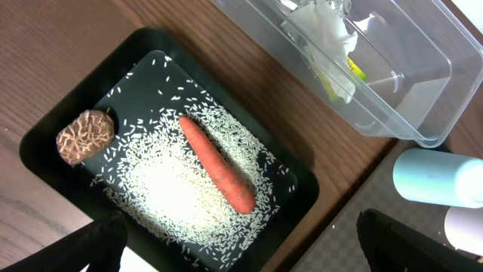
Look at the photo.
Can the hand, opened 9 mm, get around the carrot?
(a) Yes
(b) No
b
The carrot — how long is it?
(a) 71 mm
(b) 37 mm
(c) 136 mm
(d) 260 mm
c
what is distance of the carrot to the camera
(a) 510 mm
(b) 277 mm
b
